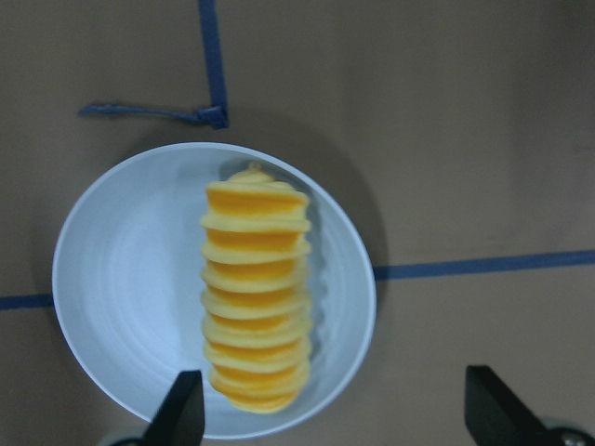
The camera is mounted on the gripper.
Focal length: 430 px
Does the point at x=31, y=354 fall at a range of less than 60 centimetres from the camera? Yes
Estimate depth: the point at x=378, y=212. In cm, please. ~26.8 centimetres
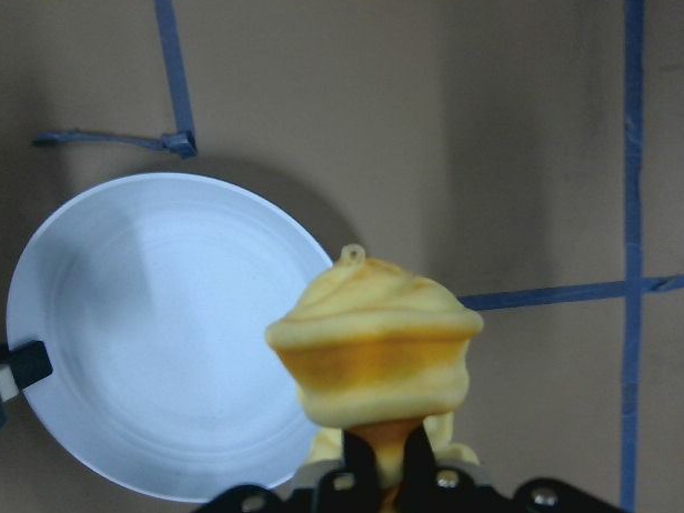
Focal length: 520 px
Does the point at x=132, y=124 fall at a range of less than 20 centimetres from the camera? No
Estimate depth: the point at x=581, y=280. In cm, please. ~30.0 centimetres
